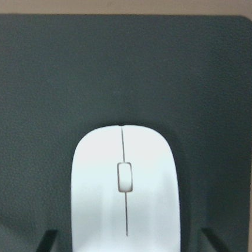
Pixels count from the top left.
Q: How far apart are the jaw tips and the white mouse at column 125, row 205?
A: Approx. 29 millimeters.
